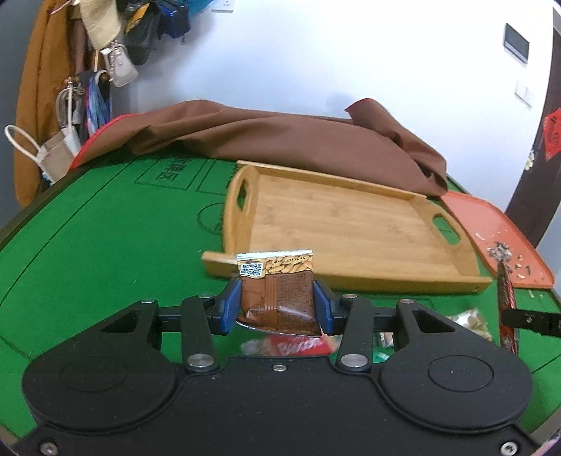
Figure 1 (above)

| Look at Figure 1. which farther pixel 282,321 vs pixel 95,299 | pixel 95,299 |
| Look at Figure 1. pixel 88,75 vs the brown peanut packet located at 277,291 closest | the brown peanut packet located at 277,291 |
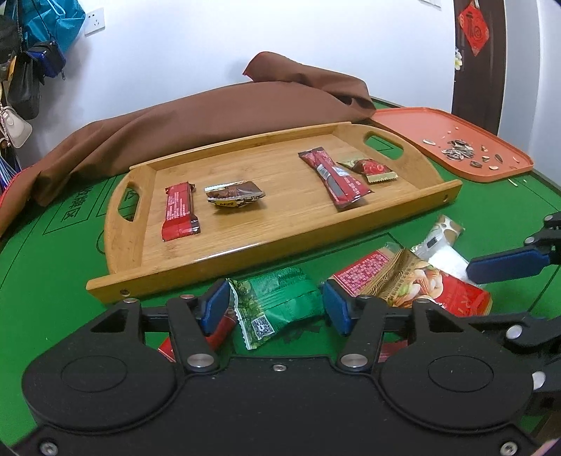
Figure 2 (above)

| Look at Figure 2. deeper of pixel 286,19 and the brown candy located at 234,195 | pixel 286,19 |
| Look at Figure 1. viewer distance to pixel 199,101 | 0.543 m |
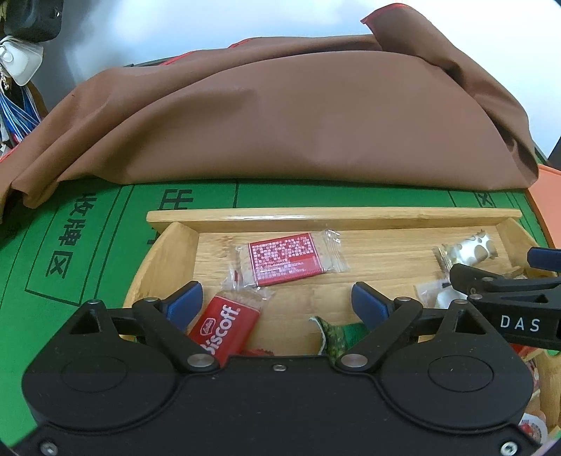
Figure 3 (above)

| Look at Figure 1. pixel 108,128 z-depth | 0.386 m |
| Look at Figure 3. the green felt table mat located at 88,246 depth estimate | 0.207 m |
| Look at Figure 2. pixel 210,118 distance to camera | 0.439 m |
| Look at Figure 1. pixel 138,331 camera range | 0.069 m |
